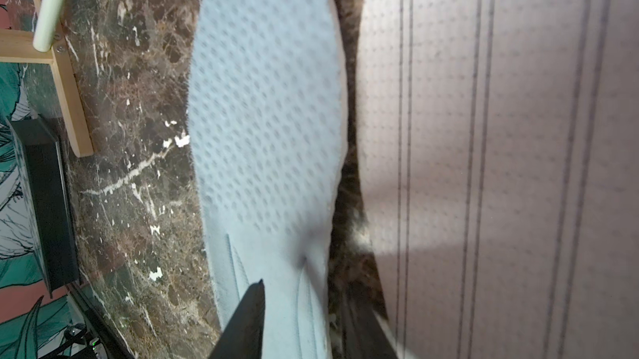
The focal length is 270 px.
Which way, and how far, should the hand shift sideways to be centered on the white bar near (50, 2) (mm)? It's 204 mm left.
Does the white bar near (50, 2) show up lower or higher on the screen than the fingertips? In the camera image, the white bar near (50, 2) appears higher than the fingertips.
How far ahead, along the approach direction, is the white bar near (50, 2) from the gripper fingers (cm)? Roughly 17.6 cm ahead of the tips.
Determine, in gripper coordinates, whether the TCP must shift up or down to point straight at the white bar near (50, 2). Go up.
